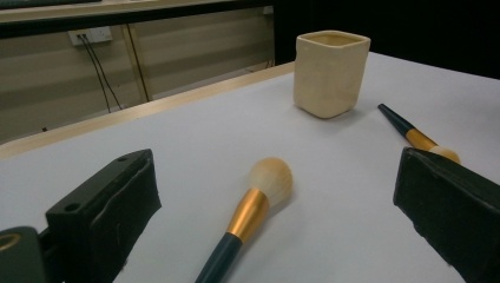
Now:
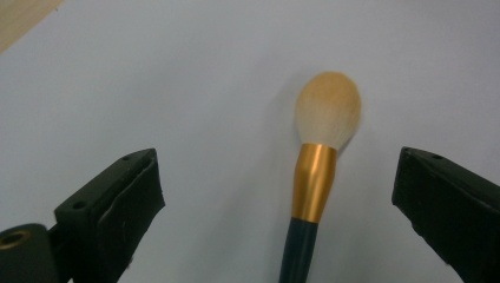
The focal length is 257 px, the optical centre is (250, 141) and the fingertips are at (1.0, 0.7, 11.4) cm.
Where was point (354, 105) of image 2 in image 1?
[285, 176]
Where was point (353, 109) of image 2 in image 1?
[284, 177]
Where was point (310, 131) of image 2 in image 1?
[254, 181]
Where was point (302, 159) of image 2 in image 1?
[245, 196]
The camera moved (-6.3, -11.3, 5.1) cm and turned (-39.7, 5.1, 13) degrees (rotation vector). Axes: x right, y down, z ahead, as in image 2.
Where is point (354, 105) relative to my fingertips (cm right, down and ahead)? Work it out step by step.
In image 1: (285, 176)
Lens distortion: small
Without the rotation = (285, 176) rotated by (39.7, -5.1, -13) degrees = (250, -25)
Disparity in y = -25 - 105 = -130 px
Pixels from centre = -25 - 141 = -166 px
Depth = (focal length * move down - pixels from centre * move ahead) / disparity = (257 * (-11.3) - (-166) * 5.1) / (-130) = (-2904.1 - (-846.6)) / (-130) = -2057.5 / (-130) = 15.8 cm
Right of the camera = (x - centre x) * depth / focal length = (354 - 250) * 15.8 / 257 = 6.4 cm
Down from the camera = (y - centre y) * depth / focal length = (105 - 141) * 15.8 / 257 = -2.2 cm
Offset = (right, down, depth) - fingertips = (6.4, -2.2, 15.8) - (1.0, 0.7, 11.4) = (5.4, -2.9, 4.4) cm
Would the fingertips close on that exact spot? no
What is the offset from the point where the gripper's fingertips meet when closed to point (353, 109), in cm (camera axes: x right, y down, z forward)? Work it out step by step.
In image 1: (284, 177)
Lens distortion: small
Without the rotation = (284, 177) rotated by (39.7, -5.1, -13) degrees = (249, -24)
Disparity in y = -24 - 109 = -133 px
Pixels from centre = -24 - 141 = -165 px
Depth = (focal length * move down - pixels from centre * move ahead) / disparity = (257 * (-11.3) - (-165) * 5.1) / (-133) = (-2904.1 - (-841.5)) / (-133) = -2062.6 / (-133) = 15.5 cm
Right of the camera = (x - centre x) * depth / focal length = (353 - 250) * 15.5 / 257 = 6.2 cm
Down from the camera = (y - centre y) * depth / focal length = (109 - 141) * 15.5 / 257 = -1.9 cm
Offset = (right, down, depth) - fingertips = (6.2, -1.9, 15.5) - (1.0, 0.7, 11.4) = (5.2, -2.6, 4.1) cm
Would the fingertips close on that exact spot? no
